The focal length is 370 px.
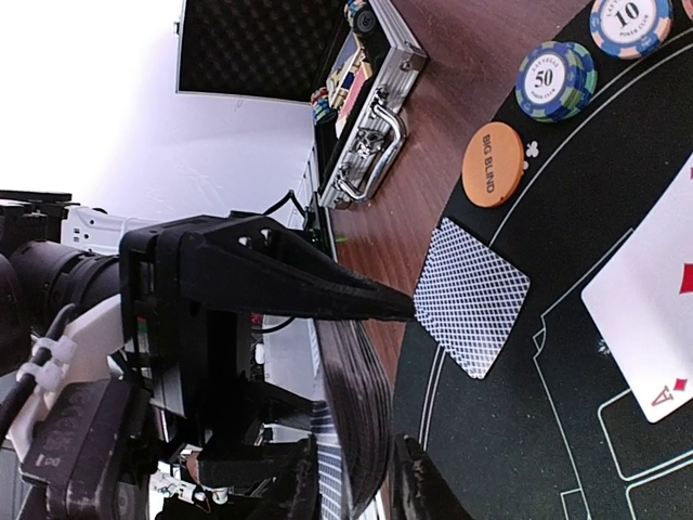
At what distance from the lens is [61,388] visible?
0.07m

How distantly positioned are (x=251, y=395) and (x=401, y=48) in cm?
26.8

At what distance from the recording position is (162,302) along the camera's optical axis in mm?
108

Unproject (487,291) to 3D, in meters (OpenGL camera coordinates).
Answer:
(0.073, -0.018, -0.187)

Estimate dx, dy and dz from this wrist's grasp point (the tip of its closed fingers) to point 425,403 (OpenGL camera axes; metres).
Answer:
(0.047, -0.043, -0.138)

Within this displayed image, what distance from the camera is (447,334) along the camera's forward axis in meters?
0.21

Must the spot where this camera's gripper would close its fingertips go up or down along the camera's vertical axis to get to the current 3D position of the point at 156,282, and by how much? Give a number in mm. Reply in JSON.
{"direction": "up", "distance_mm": 47}

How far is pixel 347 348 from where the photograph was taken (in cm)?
10.0

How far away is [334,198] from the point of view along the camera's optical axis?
1.322 ft

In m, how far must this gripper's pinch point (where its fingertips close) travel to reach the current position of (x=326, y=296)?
0.05

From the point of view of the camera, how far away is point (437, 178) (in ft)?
0.82

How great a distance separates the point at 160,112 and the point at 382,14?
394 millimetres

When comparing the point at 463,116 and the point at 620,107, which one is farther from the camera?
the point at 463,116

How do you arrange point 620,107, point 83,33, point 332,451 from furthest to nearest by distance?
point 83,33 → point 620,107 → point 332,451

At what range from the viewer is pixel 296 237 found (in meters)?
0.15

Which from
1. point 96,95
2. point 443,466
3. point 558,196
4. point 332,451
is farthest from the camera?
point 96,95

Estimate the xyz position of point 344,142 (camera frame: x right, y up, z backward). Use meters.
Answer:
(-0.007, 0.110, -0.342)

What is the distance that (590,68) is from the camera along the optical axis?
0.402ft

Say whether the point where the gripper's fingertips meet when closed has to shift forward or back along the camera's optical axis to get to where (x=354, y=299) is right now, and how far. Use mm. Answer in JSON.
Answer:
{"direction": "forward", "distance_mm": 25}

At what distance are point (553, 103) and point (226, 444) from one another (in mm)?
204

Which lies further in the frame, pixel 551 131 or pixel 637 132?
pixel 551 131

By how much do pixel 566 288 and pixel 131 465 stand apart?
168 mm

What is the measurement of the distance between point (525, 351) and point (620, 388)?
54 millimetres

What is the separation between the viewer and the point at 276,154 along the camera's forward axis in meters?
0.62

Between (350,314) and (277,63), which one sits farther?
(277,63)

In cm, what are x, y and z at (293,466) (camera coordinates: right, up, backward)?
(-1.3, -4.8, -7.5)

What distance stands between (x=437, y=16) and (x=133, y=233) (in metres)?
0.29
